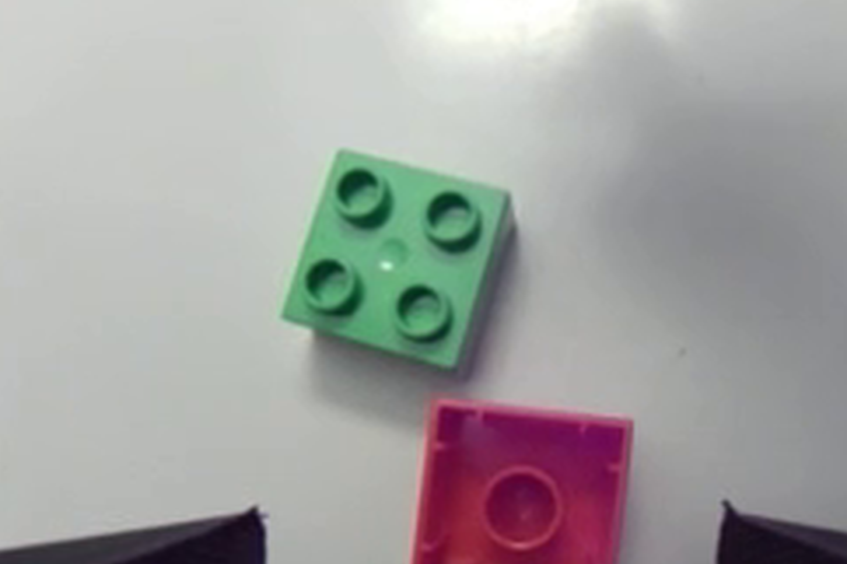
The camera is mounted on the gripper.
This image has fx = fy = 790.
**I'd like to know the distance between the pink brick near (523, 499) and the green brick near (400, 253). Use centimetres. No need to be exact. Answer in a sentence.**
As the crow flies, the pink brick near (523, 499) to the green brick near (400, 253) is 4 cm.

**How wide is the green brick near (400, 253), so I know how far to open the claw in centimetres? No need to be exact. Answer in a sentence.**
Side to side, the width of the green brick near (400, 253) is about 3 cm.

